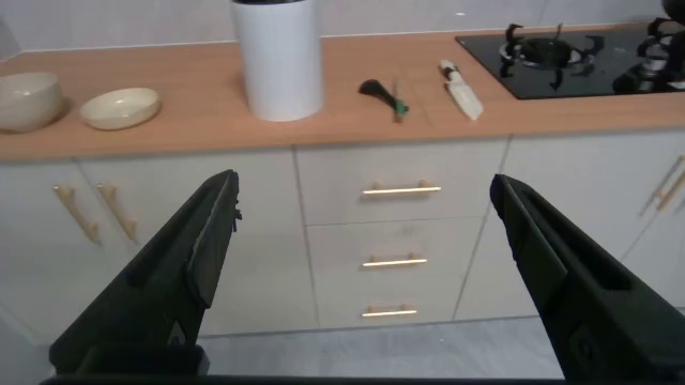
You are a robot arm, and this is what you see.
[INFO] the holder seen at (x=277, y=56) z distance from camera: 54 cm
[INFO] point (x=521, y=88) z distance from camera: 71 cm
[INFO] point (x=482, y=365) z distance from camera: 100 cm
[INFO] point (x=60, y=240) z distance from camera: 72 cm
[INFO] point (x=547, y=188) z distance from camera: 72 cm
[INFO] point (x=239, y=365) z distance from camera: 103 cm
